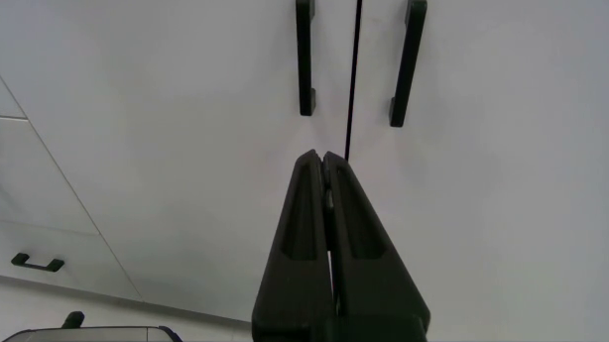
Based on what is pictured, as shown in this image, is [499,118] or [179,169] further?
[179,169]

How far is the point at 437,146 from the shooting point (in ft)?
1.01

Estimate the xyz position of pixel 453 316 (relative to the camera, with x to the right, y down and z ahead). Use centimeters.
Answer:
(22.1, 21.8, 47.7)

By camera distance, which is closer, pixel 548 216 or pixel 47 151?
pixel 548 216

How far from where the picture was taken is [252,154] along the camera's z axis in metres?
0.35

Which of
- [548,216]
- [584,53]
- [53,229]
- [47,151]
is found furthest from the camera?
[53,229]

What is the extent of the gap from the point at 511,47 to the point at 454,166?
0.384ft

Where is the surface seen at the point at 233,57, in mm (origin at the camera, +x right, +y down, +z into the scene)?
(-64, -101, 283)

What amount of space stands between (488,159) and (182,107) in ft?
1.01

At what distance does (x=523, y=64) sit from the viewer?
251 mm

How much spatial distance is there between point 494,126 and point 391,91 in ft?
0.32

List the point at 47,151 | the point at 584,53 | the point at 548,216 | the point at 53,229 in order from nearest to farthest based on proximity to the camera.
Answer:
the point at 584,53 < the point at 548,216 < the point at 47,151 < the point at 53,229

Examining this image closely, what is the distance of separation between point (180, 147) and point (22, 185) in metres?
0.31

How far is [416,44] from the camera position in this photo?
0.23 metres

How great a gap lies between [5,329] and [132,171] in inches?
24.30

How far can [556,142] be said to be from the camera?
28.6cm

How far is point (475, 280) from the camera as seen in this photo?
418 millimetres

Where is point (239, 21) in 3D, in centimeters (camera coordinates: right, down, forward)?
(-5.5, -12.4, 26.2)

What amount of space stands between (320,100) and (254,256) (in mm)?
271

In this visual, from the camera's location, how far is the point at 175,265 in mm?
526

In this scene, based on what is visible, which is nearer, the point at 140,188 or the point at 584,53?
the point at 584,53

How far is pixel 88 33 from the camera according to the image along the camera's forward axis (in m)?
0.29

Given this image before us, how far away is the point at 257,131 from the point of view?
0.33 m
